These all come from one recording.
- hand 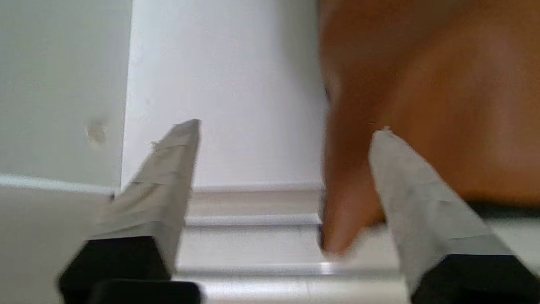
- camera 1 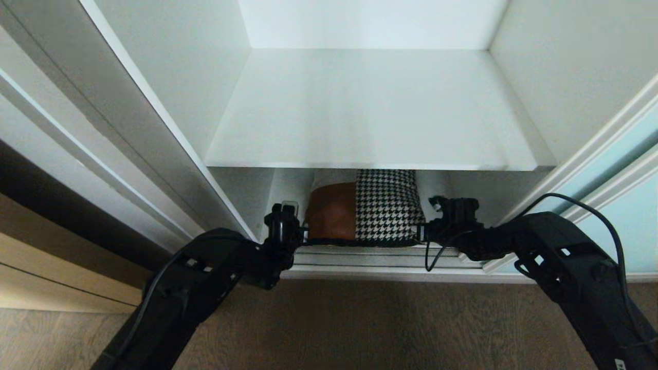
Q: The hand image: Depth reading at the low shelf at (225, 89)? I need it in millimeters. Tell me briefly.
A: The depth is 286 mm.
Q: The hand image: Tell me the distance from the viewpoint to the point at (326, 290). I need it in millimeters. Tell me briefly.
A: I'd say 258 mm.
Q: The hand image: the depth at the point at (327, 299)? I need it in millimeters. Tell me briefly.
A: I'd say 257 mm.
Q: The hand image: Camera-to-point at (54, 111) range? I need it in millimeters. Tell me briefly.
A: Its depth is about 214 mm.
